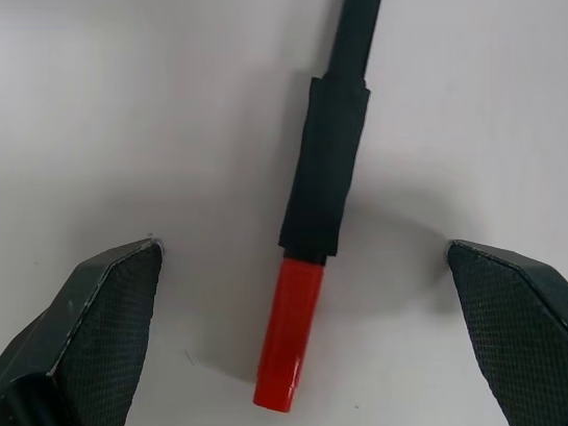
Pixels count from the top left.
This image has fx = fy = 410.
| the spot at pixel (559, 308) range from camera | 0.067 metres |
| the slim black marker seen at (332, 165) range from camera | 0.098 metres |
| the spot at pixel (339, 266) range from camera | 0.103 metres |
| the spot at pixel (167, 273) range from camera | 0.100 metres |
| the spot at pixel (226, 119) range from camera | 0.100 metres |
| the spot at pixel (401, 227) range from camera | 0.103 metres |
